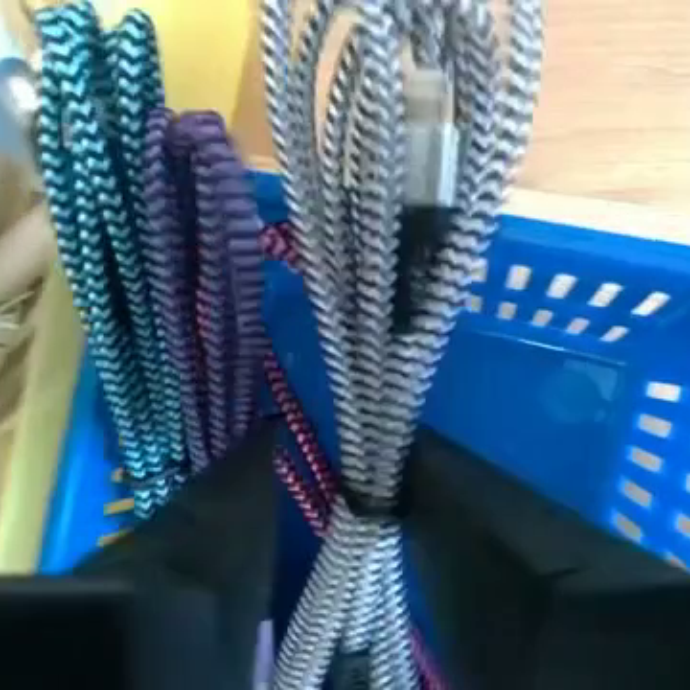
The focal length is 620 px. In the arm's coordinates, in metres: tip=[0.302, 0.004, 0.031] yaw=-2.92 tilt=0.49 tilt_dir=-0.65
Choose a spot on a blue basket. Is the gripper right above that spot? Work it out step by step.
Blue basket: pixel (671, 384)
Going straight down, the gripper lands at: (387, 418)
Gap right in the image ≈ 0.058 m
Gap up in the image ≈ 0.010 m
Image right, in the arm's axes = (cos(yaw), sin(yaw)) = (cos(-2.92), sin(-2.92)) = (-0.976, -0.220)
Image up, in the arm's axes = (-sin(yaw), cos(yaw)) = (0.220, -0.976)
Move = gap right * image right + gap up * image up = 0.058 * (-0.976, -0.220) + 0.010 * (0.220, -0.976) = (-0.054, -0.023) m
New position = tip + move = (0.302, 0.004) + (-0.054, -0.023) = (0.248, -0.019) m
Distance to move = sqrt((-0.054)^2 + (-0.023)^2) = 0.059 m
Lined up (within 0.02 m)? 0.059 >= 0.02, so no
